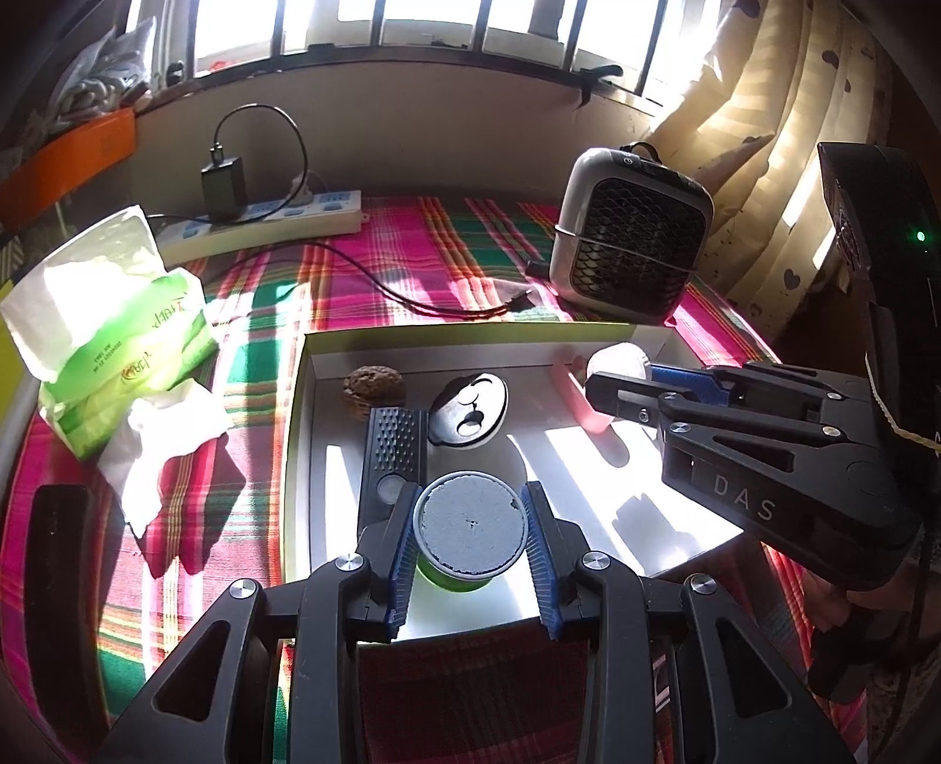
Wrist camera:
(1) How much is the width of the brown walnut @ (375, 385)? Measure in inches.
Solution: 0.8 inches
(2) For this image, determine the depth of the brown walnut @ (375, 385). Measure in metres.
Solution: 0.166 metres
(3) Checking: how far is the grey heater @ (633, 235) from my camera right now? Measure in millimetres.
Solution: 227 millimetres
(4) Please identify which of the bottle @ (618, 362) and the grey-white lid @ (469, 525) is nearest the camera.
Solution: the grey-white lid
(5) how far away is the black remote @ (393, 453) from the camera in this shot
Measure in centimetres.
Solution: 14.7 centimetres
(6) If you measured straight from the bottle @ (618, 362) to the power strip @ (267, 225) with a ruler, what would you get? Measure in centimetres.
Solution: 33.7 centimetres
